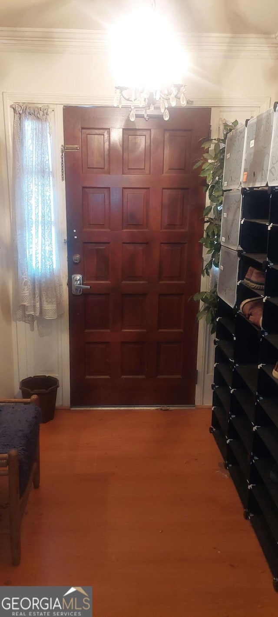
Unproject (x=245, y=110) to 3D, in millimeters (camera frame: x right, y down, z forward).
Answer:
(738, -1370, 2916)

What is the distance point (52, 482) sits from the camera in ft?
7.99

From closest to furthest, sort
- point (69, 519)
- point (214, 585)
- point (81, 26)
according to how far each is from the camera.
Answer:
1. point (214, 585)
2. point (69, 519)
3. point (81, 26)

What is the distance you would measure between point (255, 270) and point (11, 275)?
176cm

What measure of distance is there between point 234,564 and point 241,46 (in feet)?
9.99

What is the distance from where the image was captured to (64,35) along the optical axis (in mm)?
2715

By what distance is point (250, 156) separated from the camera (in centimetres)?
208

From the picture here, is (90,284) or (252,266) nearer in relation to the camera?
(252,266)

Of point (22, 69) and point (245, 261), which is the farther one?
point (22, 69)

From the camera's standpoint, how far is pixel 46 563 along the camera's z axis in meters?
1.88

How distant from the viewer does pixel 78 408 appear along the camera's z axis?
3307mm

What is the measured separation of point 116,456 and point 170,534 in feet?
2.35

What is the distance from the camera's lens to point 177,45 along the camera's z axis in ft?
9.04

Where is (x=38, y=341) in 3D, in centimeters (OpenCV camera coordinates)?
(-77, 25, 320)

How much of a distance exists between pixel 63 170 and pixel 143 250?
2.57ft

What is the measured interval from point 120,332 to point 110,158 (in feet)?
4.11

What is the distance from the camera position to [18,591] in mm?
1724

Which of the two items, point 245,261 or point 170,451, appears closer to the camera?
point 245,261

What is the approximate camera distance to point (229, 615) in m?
1.67

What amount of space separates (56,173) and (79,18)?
92cm

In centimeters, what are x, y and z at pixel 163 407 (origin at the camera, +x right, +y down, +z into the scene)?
(19, 78, 333)

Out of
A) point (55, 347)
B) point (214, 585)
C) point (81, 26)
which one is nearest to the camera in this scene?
point (214, 585)

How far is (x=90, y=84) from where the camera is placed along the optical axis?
2.82 m
